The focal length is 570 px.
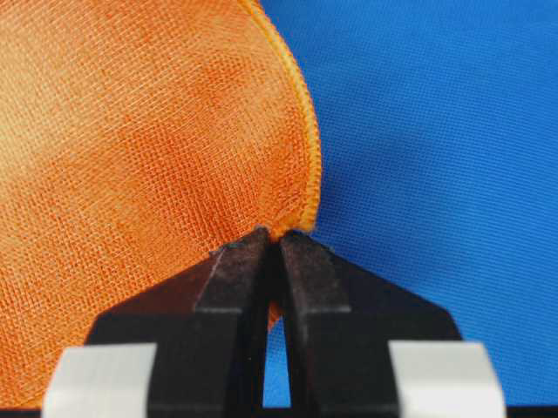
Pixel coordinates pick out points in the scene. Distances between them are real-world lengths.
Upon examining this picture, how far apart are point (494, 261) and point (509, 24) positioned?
93 mm

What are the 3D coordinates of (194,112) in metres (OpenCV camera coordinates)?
(-0.026, -0.034, 0.184)

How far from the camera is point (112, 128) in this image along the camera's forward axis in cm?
18.6

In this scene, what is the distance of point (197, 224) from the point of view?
0.182 m

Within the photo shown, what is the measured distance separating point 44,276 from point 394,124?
0.439 ft

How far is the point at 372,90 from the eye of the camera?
8.45 inches

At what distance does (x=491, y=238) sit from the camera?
0.205m

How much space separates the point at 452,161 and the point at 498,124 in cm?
2.3

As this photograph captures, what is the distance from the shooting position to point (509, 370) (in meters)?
0.198

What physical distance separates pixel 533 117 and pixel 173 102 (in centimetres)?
13.4

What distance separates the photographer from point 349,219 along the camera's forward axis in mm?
205

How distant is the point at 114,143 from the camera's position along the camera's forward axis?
0.187 m

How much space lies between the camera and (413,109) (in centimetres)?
21.3

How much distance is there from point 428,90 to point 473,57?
23 mm

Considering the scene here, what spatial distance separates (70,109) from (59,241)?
44mm

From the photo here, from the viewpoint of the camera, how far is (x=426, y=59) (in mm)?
217

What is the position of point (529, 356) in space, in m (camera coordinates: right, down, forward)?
(0.089, 0.049, 0.198)

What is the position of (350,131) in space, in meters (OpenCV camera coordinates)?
(0.028, -0.032, 0.211)
